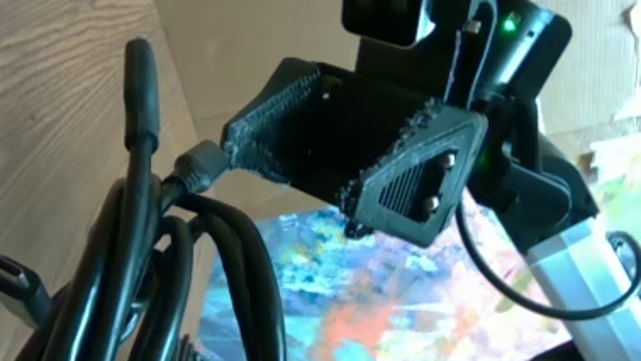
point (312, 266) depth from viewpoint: 1.103 metres
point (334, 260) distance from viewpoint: 1.095 metres
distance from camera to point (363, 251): 1.088 metres
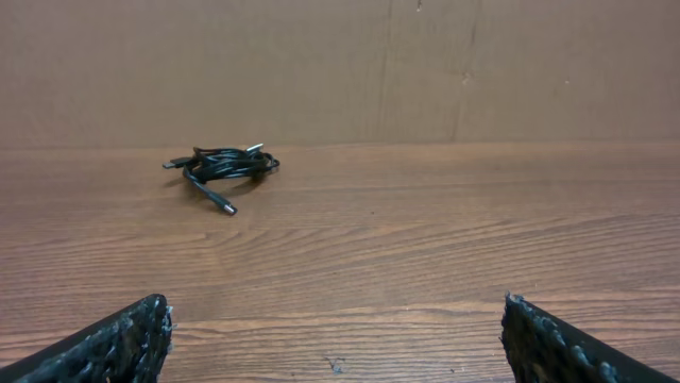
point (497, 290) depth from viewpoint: 0.326 metres
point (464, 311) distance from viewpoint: 0.305 metres
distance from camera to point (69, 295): 0.306 metres
